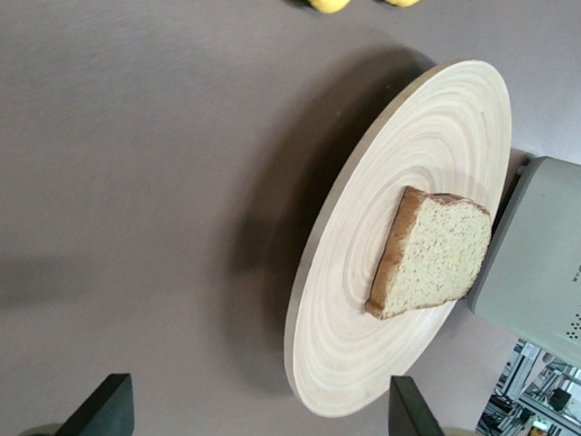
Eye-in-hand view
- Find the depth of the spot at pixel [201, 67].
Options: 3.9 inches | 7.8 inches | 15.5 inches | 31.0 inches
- 7.8 inches
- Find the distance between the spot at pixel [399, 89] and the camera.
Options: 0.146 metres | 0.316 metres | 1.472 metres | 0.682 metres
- 0.316 metres
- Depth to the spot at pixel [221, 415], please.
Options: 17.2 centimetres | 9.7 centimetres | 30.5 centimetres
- 30.5 centimetres
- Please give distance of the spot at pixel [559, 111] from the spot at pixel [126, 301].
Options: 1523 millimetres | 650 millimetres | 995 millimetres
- 650 millimetres
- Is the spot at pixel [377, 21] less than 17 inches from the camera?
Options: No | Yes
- Yes
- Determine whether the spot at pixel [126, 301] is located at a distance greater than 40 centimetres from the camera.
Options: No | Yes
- No
